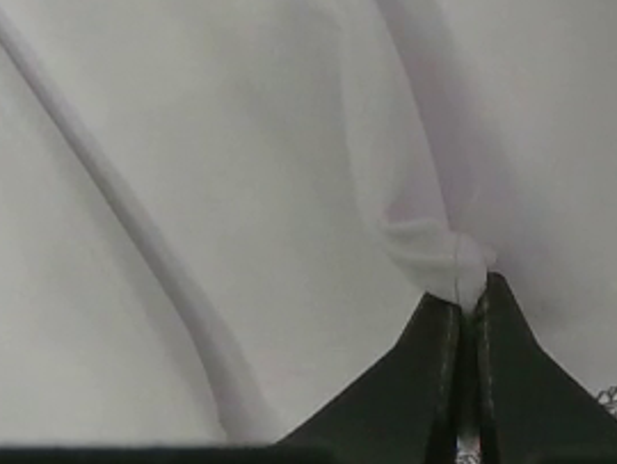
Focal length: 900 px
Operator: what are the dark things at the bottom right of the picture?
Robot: black gripper fingers
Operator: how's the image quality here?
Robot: it's fairly dim and a bit soft, with low contrast and not much fine detail.
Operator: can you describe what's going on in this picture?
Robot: a pale white or light grey fabric fills most of the view, with a few long folds running through it. two dark gripper fingers at the lower right are pinching a bunched-up bit of it.
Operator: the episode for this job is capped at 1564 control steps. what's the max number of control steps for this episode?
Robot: it's capped at 1564 control steps.
Operator: How far is the cloth at x=316, y=8 from where the picture was taken? Roughly is fine.
Robot: 0.14 m
Operator: Camera-wise, the point at x=542, y=389 or the point at x=449, y=120, which is closer?
Robot: the point at x=542, y=389
Operator: Depth to the point at x=389, y=330, please. Roughly is fine.
Robot: 0.17 m
